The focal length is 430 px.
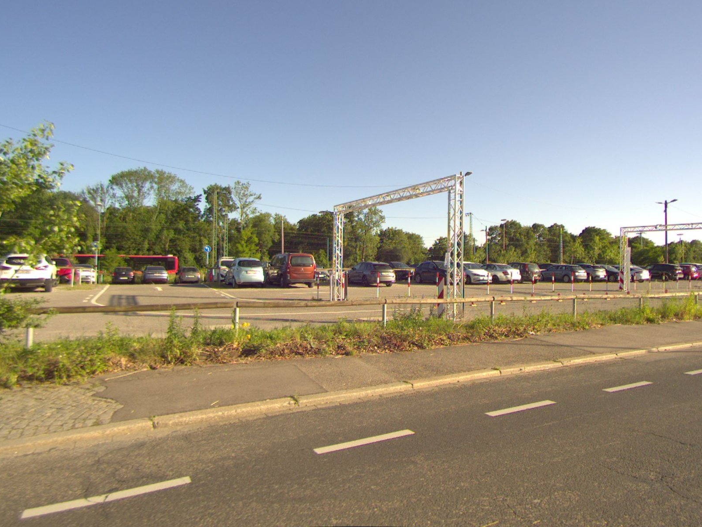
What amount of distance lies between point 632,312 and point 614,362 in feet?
19.7

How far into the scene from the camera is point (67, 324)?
9.44 metres

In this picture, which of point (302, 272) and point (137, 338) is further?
point (302, 272)

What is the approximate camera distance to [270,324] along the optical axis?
9661mm

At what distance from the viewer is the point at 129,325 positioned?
9.55 m

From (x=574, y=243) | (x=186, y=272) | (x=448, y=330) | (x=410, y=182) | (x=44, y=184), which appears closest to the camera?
(x=44, y=184)

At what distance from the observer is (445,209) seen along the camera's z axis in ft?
34.9

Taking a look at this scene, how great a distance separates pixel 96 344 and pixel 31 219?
2086mm

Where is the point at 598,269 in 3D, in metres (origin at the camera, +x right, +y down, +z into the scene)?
(20.64, 0.46, 35.68)

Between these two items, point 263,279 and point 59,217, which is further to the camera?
point 263,279

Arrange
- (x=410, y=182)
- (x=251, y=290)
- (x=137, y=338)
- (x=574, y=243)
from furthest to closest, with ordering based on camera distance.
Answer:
(x=574, y=243)
(x=251, y=290)
(x=410, y=182)
(x=137, y=338)

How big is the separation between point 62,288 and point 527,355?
19.3 metres

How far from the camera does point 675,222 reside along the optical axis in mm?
22199

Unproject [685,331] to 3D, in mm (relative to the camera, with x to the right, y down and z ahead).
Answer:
(7593, 1484, 9656)

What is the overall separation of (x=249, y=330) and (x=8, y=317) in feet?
11.3

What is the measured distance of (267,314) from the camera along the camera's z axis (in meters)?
11.3

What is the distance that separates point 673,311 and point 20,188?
15.9m

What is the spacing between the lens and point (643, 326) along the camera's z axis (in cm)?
1032

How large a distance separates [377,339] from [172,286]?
1500 cm

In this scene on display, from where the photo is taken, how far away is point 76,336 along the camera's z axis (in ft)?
23.9

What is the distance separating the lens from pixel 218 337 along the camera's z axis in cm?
731

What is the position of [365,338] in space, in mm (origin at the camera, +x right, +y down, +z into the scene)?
(275, 1342, 8028)

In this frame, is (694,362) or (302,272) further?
(302,272)
